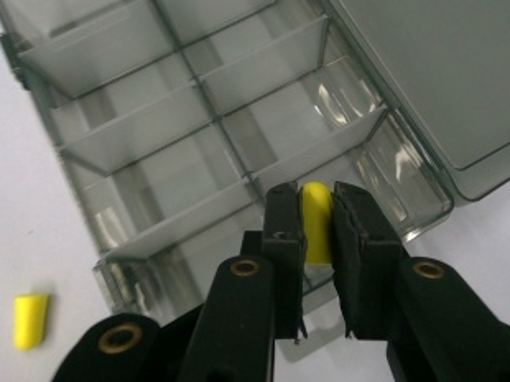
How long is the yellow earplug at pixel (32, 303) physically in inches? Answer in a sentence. I'd guess 0.9 inches.
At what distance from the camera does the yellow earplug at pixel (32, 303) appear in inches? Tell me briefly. Close to 6.3 inches.
